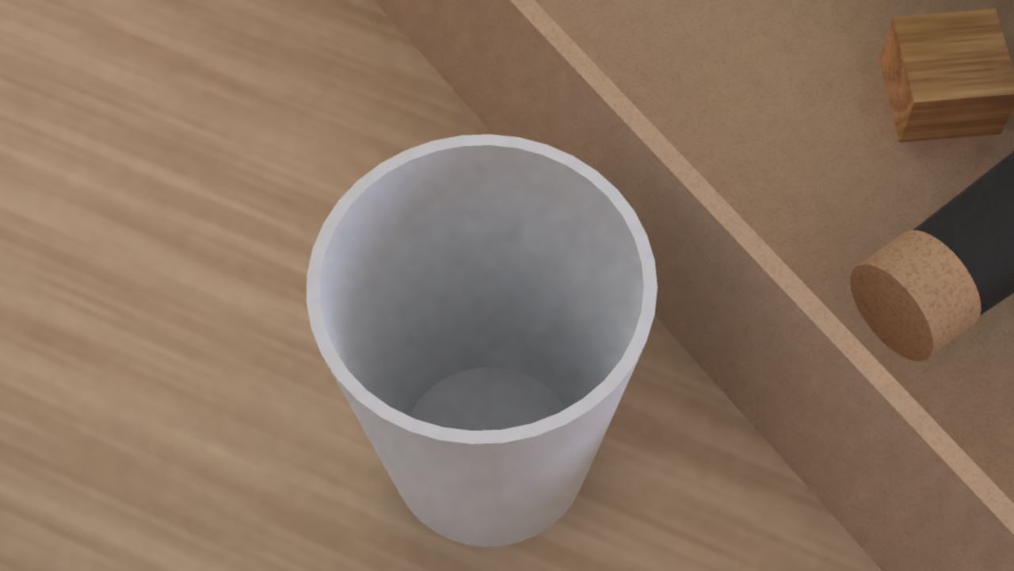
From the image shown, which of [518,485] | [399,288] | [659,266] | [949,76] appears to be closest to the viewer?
[518,485]

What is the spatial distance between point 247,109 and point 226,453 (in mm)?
115

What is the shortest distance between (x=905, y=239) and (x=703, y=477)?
85 mm

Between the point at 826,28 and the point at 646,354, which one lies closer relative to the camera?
the point at 646,354

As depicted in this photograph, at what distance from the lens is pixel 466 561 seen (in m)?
0.424

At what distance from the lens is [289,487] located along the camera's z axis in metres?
0.435

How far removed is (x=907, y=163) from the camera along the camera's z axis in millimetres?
479

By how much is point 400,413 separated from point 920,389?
0.577 ft

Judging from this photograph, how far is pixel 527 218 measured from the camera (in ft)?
1.272

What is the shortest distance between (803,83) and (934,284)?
0.372 ft

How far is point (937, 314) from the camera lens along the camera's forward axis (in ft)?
1.313

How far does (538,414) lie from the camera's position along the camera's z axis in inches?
17.33

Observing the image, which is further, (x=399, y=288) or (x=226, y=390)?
(x=226, y=390)

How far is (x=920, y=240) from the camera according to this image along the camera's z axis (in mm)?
408

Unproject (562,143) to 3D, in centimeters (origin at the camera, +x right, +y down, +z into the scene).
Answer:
(1.5, -4.0, 44.5)

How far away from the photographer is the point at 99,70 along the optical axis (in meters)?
0.502

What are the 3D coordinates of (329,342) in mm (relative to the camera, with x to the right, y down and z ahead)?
(-39, 12, 344)
